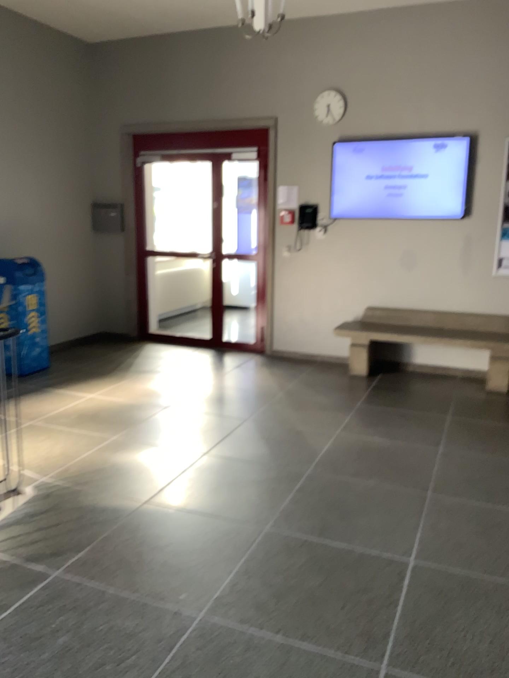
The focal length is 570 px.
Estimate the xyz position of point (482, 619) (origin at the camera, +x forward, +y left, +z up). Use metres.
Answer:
(2.17, -0.86, -1.07)

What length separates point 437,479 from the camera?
3.33m

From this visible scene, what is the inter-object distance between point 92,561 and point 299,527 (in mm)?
973

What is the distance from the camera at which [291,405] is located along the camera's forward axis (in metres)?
4.60

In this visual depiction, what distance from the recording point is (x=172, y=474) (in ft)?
11.0

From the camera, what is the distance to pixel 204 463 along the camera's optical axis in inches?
138

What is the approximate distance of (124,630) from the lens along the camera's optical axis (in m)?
2.09

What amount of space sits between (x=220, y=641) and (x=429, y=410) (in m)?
2.97

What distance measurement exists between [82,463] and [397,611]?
2060 mm

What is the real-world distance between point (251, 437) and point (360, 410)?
1.04 m

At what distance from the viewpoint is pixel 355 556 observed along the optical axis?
8.40ft

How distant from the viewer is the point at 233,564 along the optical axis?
2.49m

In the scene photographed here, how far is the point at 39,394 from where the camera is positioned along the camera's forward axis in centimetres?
466

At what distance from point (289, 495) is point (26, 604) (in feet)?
4.60

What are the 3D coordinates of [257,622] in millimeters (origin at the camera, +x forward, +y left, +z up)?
(2131, -6, -1064)

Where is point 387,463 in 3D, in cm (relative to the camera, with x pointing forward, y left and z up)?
(355, -81, -78)

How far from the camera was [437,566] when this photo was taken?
8.16 ft
